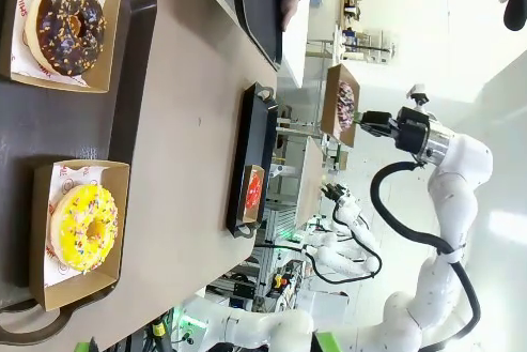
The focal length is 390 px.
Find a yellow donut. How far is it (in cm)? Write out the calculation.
Pixel: (84, 216)
Edges: (83, 185), (83, 271)
Size in pixels = 271 - 185 = 86 px
Physical size: about 9.0 cm
Depth = focal length * physical size / size in pixels = 390 * 9.0 / 86 = 40.8 cm
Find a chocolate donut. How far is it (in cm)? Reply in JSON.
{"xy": [65, 24], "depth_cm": 28.8}
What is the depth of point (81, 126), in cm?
39.6
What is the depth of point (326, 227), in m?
3.67
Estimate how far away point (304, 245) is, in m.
2.92
